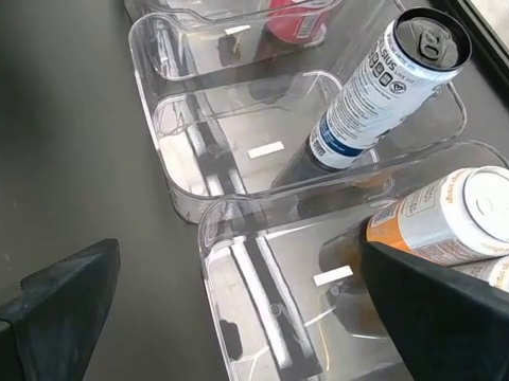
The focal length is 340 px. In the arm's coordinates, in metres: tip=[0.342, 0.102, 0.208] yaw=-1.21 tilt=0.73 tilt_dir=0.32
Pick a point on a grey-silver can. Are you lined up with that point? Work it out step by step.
Grey-silver can: pixel (379, 90)
Going straight down, the gripper lands at: (212, 298)
Gap right in the picture: about 0.117 m
Gap up in the picture: about 0.141 m
Picture right, in the arm's axes = (cos(yaw), sin(yaw)) = (cos(-1.21), sin(-1.21)) = (0.353, -0.936)
Picture up, in the arm's axes = (-sin(yaw), cos(yaw)) = (0.936, 0.353)
Move = gap right * picture right + gap up * picture up = 0.117 * (0.353, -0.936) + 0.141 * (0.936, 0.353) = (0.173, -0.060) m
Target = tip + move = (0.342, 0.102) + (0.173, -0.060) = (0.515, 0.042) m
Length of the move = sqrt(0.173^2 + (-0.060)^2) = 0.183 m
Lined up (within 0.02 m)? 0.183 >= 0.02, so no
